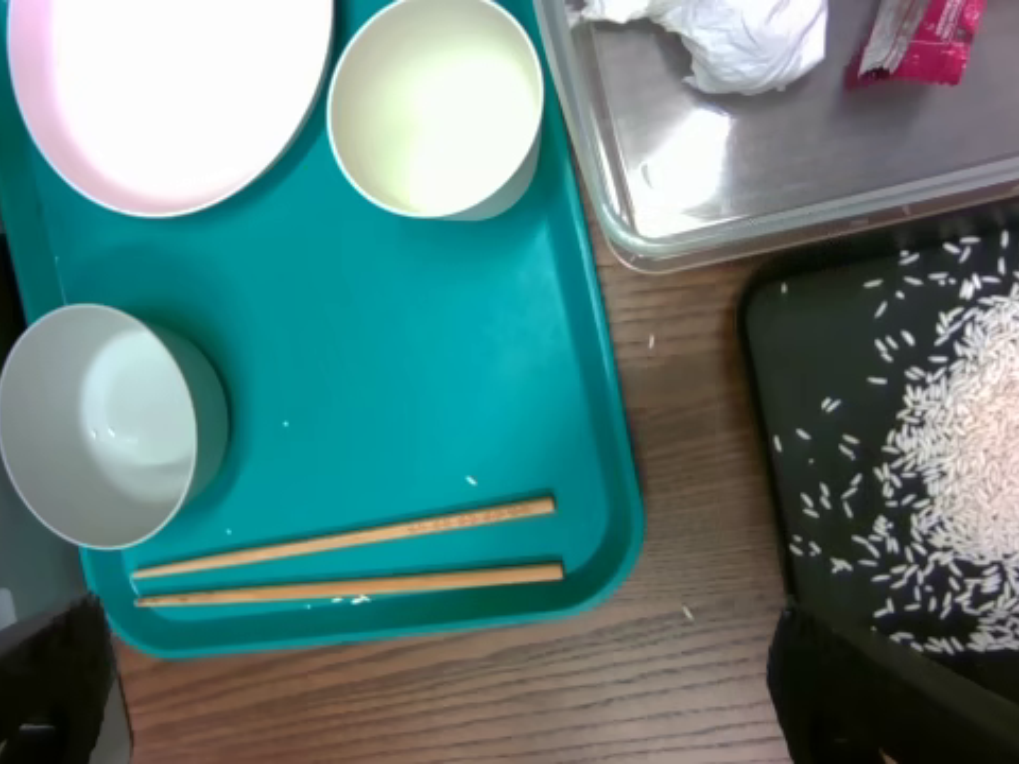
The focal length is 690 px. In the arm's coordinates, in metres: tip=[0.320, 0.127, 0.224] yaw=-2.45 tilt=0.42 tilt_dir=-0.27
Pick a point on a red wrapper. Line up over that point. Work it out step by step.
Red wrapper: pixel (918, 49)
Going straight down, the gripper lands at: (564, 412)
Error right in the image ≈ 0.118 m
Error up in the image ≈ 0.133 m
Image right, in the arm's axes = (cos(yaw), sin(yaw)) = (cos(-2.45), sin(-2.45)) = (-0.770, -0.638)
Image up, in the arm's axes = (-sin(yaw), cos(yaw)) = (0.638, -0.770)
Move = error right * image right + error up * image up = 0.118 * (-0.770, -0.638) + 0.133 * (0.638, -0.770) = (-0.006, -0.178) m
New position = tip + move = (0.320, 0.127) + (-0.006, -0.178) = (0.314, -0.051) m
Distance to move = sqrt((-0.006)^2 + (-0.178)^2) = 0.178 m
Lined up before the move (within 0.02 m)? 0.178 >= 0.02, so no
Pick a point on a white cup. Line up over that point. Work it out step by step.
White cup: pixel (436, 83)
Going straight down, the gripper lands at: (564, 412)
Error right in the image ≈ -0.041 m
Error up in the image ≈ 0.124 m
Image right, in the arm's axes = (cos(yaw), sin(yaw)) = (cos(-2.45), sin(-2.45)) = (-0.770, -0.638)
Image up, in the arm's axes = (-sin(yaw), cos(yaw)) = (0.638, -0.770)
Move = error right * image right + error up * image up = -0.041 * (-0.770, -0.638) + 0.124 * (0.638, -0.770) = (0.111, -0.069) m
New position = tip + move = (0.320, 0.127) + (0.111, -0.069) = (0.431, 0.058) m
Distance to move = sqrt(0.111^2 + (-0.069)^2) = 0.131 m
Lined up before the move (within 0.02 m)? 0.131 >= 0.02, so no
